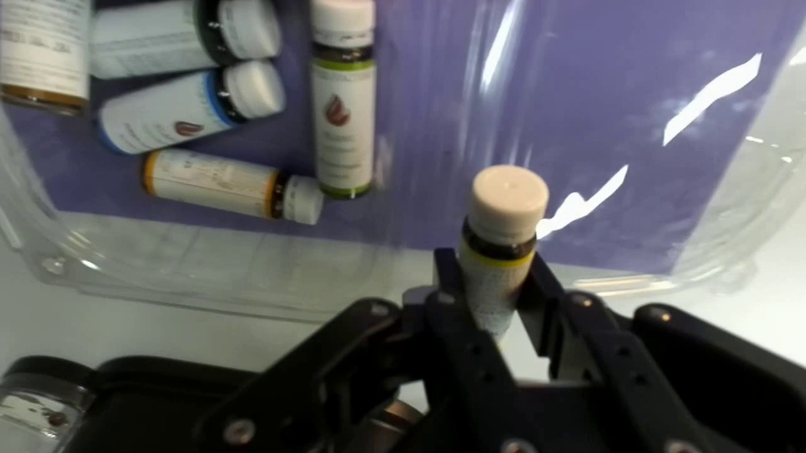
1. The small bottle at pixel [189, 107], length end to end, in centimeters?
It's 7.9 centimeters long.
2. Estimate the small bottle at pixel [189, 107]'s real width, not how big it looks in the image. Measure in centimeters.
About 2.3 centimeters across.
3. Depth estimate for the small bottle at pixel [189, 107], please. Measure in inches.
7.0 inches or so.
